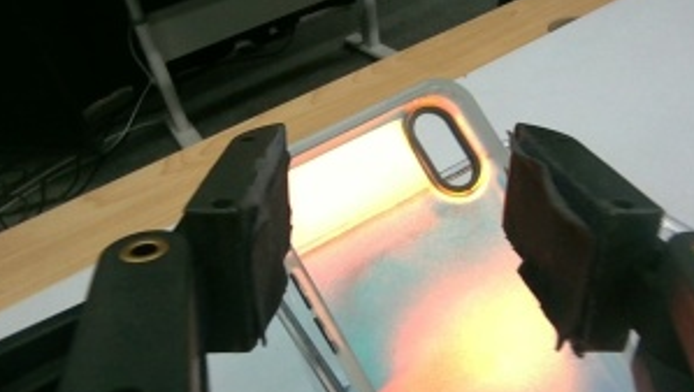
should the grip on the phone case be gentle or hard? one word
Gentle
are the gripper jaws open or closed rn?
Open
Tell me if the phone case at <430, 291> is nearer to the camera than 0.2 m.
yes
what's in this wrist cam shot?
Two dark gripper fingers are positioned around a shiny iridescent phone case with a grey border, with a wooden table edge and some cables in the background.
